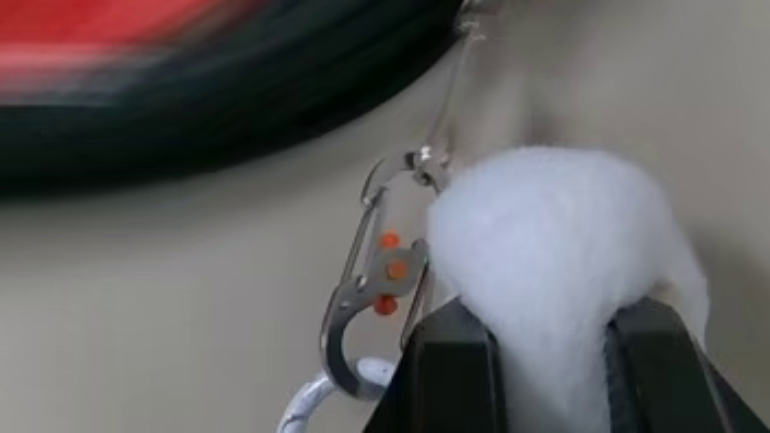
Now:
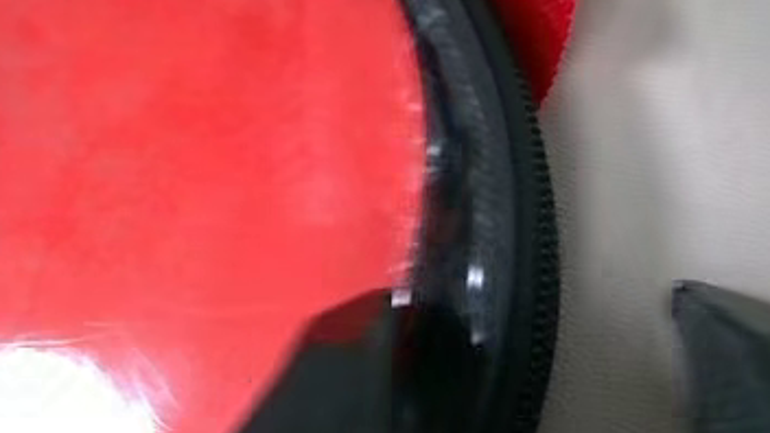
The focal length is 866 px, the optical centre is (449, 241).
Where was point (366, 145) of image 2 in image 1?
out of view
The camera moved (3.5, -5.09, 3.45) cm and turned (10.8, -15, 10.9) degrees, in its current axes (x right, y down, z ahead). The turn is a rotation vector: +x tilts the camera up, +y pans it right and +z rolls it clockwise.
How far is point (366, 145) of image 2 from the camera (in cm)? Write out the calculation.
Same point in image 1: out of view, so can't triangulate
Depth ~ 11.0 cm
